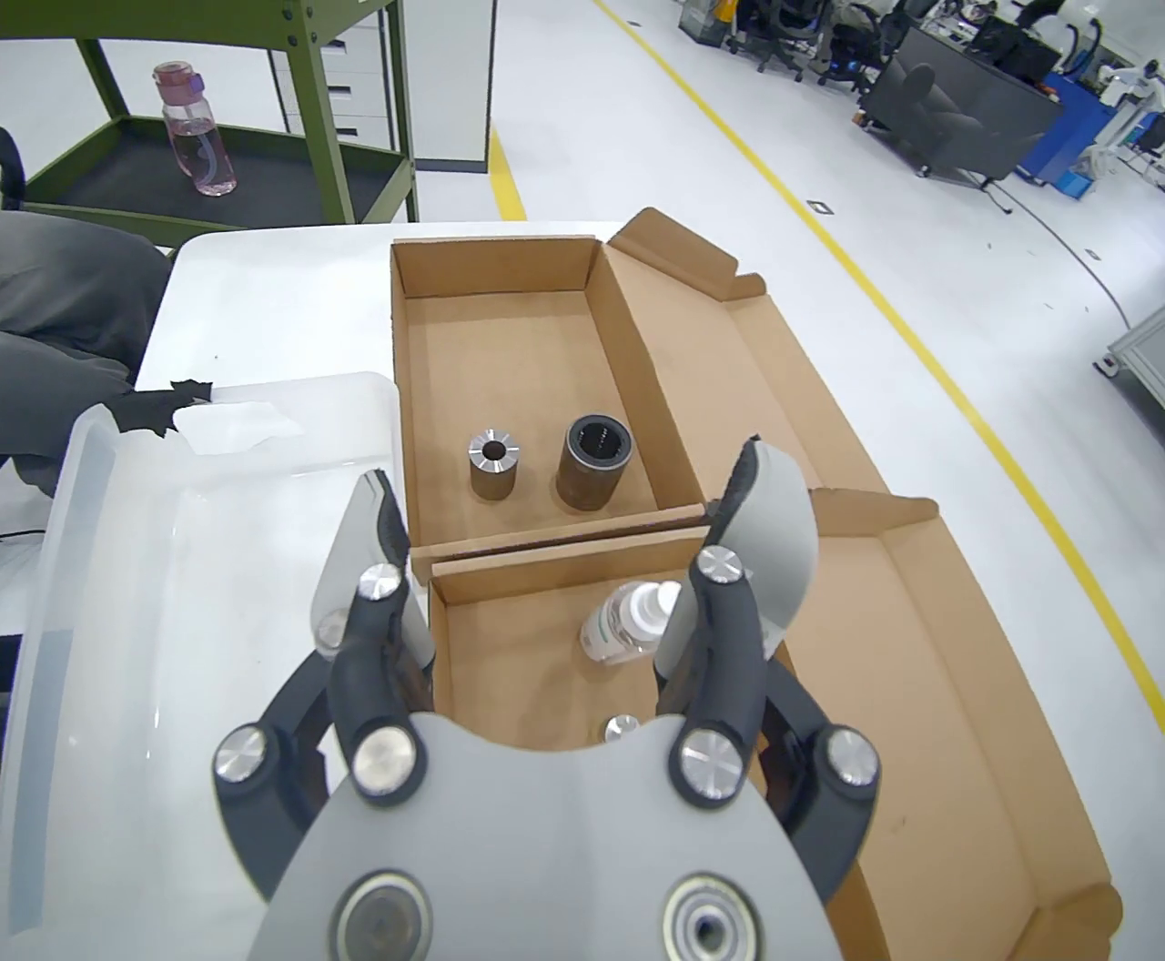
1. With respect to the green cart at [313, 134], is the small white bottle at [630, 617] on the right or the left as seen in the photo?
right
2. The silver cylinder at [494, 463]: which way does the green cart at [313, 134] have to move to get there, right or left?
right
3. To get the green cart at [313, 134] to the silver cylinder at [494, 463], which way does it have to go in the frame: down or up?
down
